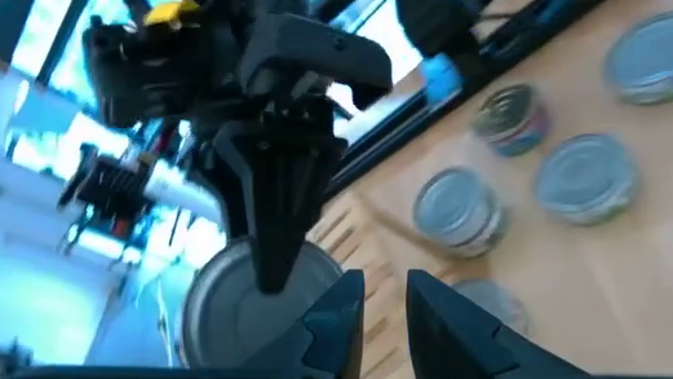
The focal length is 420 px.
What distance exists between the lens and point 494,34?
58.7 centimetres

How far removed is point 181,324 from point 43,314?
194.66 inches

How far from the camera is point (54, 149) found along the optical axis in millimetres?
3699

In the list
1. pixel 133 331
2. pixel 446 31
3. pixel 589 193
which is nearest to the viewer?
pixel 589 193

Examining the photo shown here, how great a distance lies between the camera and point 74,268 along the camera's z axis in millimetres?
4483

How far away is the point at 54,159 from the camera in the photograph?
3751 mm

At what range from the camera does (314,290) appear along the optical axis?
0.205 metres

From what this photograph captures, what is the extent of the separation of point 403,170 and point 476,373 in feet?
1.925

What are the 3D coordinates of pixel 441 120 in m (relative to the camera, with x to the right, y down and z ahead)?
(0.157, -0.102, 0.626)

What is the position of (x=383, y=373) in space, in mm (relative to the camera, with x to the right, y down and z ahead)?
(31, 121, 270)

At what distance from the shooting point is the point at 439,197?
0.458 m

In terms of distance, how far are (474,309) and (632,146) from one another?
0.407 m

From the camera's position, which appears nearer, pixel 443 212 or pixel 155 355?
pixel 443 212

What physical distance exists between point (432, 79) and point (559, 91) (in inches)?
8.31

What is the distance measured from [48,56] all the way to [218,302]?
4.030m

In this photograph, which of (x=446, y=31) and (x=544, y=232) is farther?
(x=446, y=31)

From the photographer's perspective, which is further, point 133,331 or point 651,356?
point 133,331

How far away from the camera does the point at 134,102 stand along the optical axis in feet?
0.657

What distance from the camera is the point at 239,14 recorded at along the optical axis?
0.199 meters

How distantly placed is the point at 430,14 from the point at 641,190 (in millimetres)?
316

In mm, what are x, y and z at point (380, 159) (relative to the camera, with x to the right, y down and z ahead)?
(73, -48, 693)

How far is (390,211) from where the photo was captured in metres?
0.617

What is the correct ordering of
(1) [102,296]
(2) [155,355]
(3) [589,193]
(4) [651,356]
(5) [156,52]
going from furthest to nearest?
(1) [102,296], (2) [155,355], (3) [589,193], (4) [651,356], (5) [156,52]
